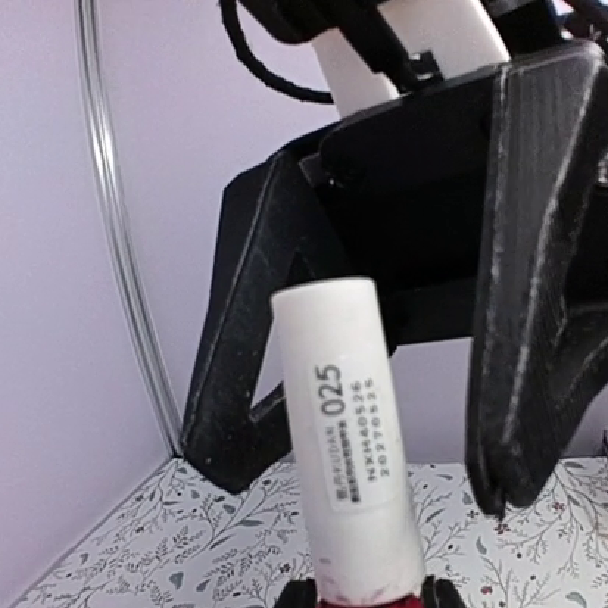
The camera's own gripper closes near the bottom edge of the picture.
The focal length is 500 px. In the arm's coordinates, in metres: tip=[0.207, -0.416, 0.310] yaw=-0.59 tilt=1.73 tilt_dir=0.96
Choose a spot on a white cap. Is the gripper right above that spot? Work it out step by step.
White cap: pixel (336, 368)
Going straight down, the gripper lands: below the picture
Gap right in the picture ≈ 0.005 m
Gap up in the picture ≈ -0.016 m, after correcting for the viewing angle (in raw pixels, the point is above the landing spot)
Picture right, in the arm's axes = (cos(yaw), sin(yaw)) = (cos(-0.59), sin(-0.59)) = (0.831, -0.556)
Picture up, in the arm's axes = (-sin(yaw), cos(yaw)) = (0.556, 0.831)
Move = gap right × picture right + gap up × picture up = 0.005 × (0.831, -0.556) + (-0.016) × (0.556, 0.831) = (-0.005, -0.016) m
New position = tip + move = (0.207, -0.416) + (-0.005, -0.016) = (0.202, -0.432) m
Distance to move = √((-0.005)² + (-0.016)²) = 0.017 m
Lined up (within 0.02 m)? 0.017 < 0.02, so yes
